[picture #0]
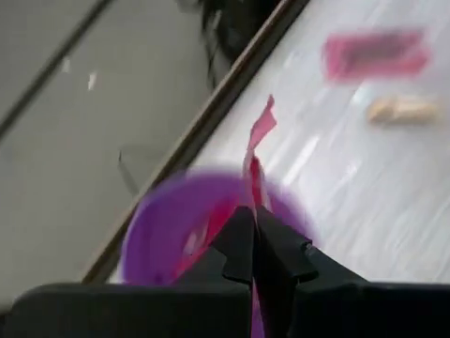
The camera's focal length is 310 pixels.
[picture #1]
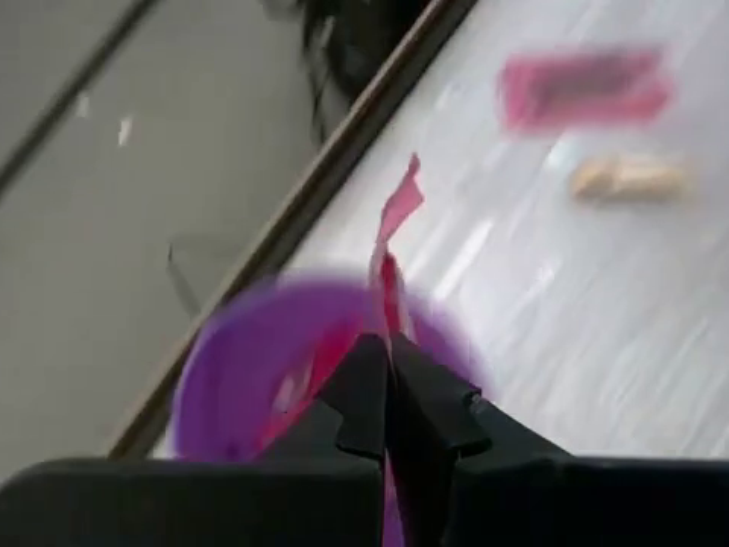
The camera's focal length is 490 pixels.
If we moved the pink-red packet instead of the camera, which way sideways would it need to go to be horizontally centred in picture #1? Left.
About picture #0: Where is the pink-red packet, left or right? Right.
